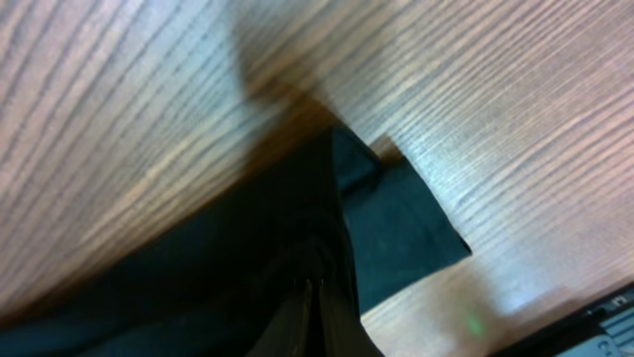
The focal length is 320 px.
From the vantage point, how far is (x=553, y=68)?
194 millimetres

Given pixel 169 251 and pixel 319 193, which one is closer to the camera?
pixel 319 193

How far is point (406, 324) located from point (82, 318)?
0.275m

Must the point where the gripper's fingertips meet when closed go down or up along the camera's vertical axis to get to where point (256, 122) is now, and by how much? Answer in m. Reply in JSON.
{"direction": "up", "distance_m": 0.068}

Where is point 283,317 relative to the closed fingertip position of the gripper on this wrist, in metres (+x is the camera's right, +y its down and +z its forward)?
(-0.006, -0.005, -0.027)

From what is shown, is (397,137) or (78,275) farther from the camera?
(78,275)

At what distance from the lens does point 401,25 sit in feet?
0.577

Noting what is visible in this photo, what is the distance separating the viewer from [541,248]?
26.7cm

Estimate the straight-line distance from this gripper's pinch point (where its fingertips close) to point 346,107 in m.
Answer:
0.128

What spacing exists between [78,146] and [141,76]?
0.061 metres

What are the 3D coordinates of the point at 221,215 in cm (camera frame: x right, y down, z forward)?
(-6.4, 2.7, 22.2)

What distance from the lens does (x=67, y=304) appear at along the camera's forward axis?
250 mm

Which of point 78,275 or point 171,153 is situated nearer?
point 171,153

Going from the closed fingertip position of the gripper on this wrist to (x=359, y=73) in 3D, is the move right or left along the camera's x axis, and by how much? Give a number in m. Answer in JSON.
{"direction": "right", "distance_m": 0.026}

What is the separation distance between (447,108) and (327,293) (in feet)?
0.532

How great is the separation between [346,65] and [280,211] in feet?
0.331

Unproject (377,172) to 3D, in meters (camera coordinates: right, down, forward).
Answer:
(0.043, -0.003, 0.218)

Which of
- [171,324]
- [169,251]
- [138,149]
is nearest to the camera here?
[138,149]

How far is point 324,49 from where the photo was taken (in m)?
0.179

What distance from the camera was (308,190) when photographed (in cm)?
20.8

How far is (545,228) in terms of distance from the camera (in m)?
0.257

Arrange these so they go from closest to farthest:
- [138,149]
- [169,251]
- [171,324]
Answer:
[138,149]
[169,251]
[171,324]

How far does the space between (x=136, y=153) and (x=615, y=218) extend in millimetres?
362

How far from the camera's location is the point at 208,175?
0.686 ft

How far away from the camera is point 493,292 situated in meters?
0.287

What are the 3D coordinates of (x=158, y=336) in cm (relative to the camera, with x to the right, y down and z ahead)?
(-12.8, 13.1, 26.3)

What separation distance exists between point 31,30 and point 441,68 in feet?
0.726
